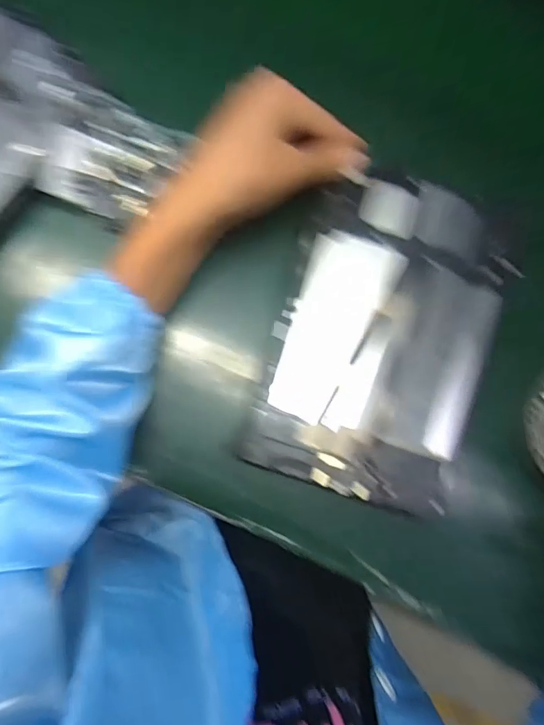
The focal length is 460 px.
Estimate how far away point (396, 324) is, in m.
0.32
